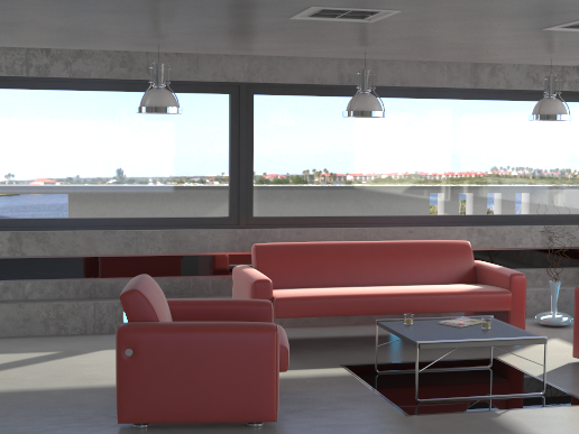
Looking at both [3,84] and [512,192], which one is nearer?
[3,84]

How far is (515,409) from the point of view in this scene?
22.6 feet

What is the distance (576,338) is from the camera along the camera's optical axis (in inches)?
331

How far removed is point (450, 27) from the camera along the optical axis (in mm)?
6828

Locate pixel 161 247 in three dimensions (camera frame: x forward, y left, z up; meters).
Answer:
(10.01, 1.29, -0.30)

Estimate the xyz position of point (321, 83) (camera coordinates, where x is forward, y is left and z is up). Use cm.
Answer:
(1028, -33, 138)

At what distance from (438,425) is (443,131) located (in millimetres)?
4915

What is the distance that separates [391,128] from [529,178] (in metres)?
1.72

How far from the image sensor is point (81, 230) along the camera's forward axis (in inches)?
389

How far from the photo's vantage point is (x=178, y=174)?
33.3 ft

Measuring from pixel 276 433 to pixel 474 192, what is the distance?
534 cm

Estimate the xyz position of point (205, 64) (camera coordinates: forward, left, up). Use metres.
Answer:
(9.99, 0.84, 1.53)

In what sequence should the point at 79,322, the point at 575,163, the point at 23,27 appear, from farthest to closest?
the point at 575,163 → the point at 79,322 → the point at 23,27

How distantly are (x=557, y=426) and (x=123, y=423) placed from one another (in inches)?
111

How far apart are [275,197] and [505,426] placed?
451 centimetres

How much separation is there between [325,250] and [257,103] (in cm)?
178

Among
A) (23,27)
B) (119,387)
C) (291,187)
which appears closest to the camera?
(119,387)

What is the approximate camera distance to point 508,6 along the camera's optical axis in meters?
5.78

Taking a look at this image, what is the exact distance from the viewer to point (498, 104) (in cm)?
1090

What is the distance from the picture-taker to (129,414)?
6.33 meters

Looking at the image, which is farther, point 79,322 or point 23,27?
point 79,322

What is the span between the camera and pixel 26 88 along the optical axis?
9.70 metres

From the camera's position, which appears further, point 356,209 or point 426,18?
point 356,209
